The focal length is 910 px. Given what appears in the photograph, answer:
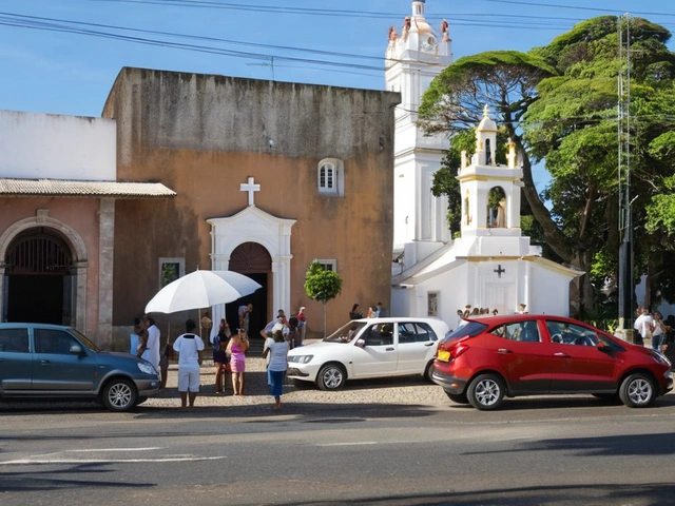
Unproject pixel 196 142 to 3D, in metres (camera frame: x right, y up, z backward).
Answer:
(-4.04, 3.16, -26.06)

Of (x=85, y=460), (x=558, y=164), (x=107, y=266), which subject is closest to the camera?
(x=85, y=460)

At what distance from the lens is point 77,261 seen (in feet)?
79.7

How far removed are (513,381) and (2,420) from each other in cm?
810

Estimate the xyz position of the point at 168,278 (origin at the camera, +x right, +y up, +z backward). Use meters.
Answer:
(-4.77, -0.73, -25.59)

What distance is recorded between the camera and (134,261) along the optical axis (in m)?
25.4

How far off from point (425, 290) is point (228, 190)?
305 inches

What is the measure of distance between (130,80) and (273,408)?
1282 cm

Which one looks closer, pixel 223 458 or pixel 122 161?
pixel 223 458

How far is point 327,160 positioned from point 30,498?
20529 millimetres

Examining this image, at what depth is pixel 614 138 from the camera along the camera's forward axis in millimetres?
29250

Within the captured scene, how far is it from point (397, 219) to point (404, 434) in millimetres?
35688

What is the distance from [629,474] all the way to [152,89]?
19461 millimetres

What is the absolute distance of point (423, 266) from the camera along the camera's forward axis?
34.5m

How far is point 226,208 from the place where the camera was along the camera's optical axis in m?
26.5

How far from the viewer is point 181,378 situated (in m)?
15.5

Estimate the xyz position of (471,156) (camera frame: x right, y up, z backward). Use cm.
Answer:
(500, 359, -3381)

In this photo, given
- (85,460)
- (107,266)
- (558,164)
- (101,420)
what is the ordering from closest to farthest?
(85,460), (101,420), (107,266), (558,164)

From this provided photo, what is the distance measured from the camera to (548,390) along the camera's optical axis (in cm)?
1509

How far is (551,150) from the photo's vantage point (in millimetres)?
31703

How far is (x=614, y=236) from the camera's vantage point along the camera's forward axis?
35219mm

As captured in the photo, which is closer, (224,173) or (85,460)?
(85,460)
